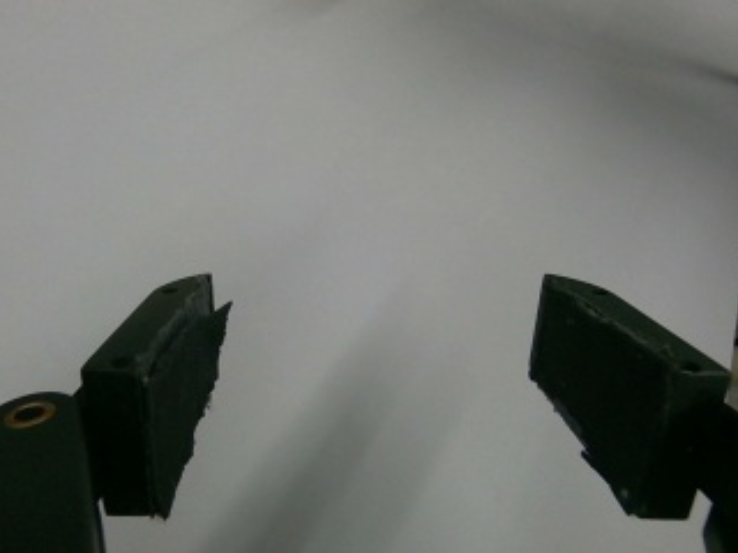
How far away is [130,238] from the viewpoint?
19.2cm

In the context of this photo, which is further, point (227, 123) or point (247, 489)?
point (227, 123)

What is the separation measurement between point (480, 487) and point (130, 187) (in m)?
0.18

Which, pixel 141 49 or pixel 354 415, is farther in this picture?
pixel 141 49

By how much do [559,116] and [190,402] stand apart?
28.5cm

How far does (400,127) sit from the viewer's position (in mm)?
265

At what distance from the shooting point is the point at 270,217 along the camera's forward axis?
0.700 feet

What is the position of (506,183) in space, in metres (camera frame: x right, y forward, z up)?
(0.069, 0.258, 0.047)

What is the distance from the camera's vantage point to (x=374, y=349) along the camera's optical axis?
0.19m

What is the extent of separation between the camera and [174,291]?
89 mm

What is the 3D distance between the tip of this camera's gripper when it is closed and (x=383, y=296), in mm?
90

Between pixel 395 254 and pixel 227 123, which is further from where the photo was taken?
pixel 227 123

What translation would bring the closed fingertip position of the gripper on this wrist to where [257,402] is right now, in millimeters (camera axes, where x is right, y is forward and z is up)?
(-39, 54, -35)

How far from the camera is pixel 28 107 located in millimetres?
219

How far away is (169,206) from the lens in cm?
20.5

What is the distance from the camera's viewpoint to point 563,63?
1.107 feet

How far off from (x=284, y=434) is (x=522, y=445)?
0.275ft

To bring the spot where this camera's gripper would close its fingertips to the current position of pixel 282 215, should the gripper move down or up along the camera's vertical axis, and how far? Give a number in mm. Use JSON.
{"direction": "up", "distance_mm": 34}

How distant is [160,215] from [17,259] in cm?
5.5

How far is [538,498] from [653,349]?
0.11m

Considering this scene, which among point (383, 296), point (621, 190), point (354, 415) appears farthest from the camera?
point (621, 190)

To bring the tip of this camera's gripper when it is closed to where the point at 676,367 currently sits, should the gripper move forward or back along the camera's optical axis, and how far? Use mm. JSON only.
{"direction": "back", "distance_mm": 40}

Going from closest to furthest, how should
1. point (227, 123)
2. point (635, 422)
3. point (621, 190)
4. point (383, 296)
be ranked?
point (635, 422) → point (383, 296) → point (227, 123) → point (621, 190)

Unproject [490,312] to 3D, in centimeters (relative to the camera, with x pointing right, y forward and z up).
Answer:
(4.9, 21.1, -1.5)

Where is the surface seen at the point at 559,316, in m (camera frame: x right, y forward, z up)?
(0.036, 0.097, -0.008)

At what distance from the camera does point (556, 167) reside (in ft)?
0.90

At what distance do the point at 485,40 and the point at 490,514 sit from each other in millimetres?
290
